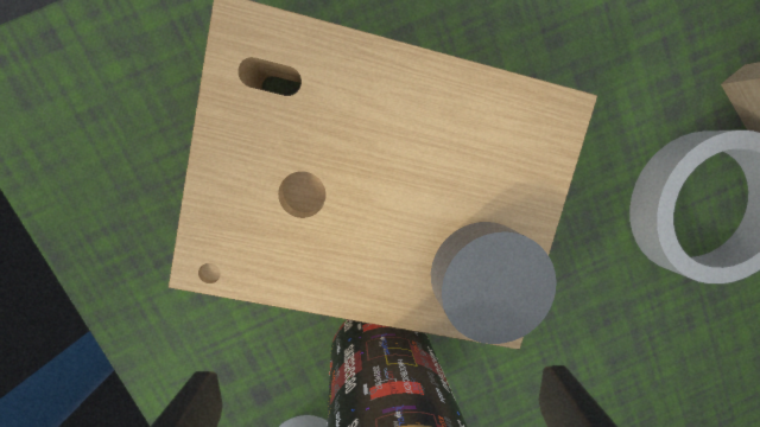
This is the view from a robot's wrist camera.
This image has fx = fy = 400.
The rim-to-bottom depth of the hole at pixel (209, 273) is 0.5 cm.
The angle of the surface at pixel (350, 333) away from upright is 0°.
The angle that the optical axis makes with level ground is 78°.
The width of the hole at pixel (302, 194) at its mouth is 2.3 cm.
